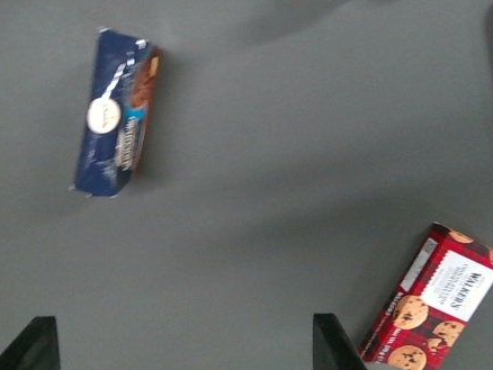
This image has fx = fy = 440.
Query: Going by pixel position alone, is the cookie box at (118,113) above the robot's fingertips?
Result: Yes.
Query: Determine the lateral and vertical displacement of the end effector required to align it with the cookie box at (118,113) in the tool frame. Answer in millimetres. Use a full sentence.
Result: The in-plane displacement from the gripper axis to the cookie box at (118,113) amounts to 75 millimetres left and 69 millimetres up.
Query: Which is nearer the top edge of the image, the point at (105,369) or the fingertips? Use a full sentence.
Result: The fingertips are nearer the top of the image than the point at (105,369).
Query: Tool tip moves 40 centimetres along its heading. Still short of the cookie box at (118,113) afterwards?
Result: no
